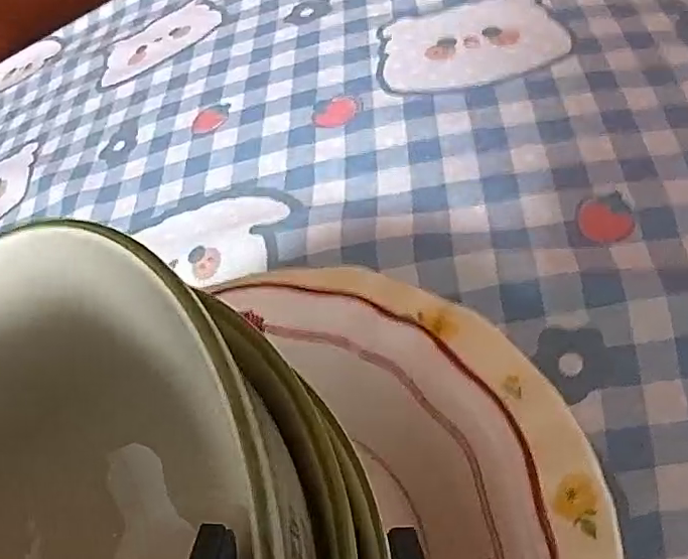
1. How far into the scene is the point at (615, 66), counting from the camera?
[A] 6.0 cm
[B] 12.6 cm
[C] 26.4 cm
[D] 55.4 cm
[C] 26.4 cm
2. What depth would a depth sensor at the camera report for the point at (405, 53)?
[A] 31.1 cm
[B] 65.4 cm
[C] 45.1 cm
[A] 31.1 cm
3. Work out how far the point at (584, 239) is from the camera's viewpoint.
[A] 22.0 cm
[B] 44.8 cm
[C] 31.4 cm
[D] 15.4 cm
[A] 22.0 cm
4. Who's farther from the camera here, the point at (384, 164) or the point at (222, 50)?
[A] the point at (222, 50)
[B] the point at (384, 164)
[A] the point at (222, 50)
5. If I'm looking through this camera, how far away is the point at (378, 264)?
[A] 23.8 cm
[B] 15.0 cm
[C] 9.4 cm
[A] 23.8 cm
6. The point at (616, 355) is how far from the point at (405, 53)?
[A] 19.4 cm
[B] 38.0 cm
[A] 19.4 cm
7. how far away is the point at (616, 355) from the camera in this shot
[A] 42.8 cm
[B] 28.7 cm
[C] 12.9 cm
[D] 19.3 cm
[D] 19.3 cm
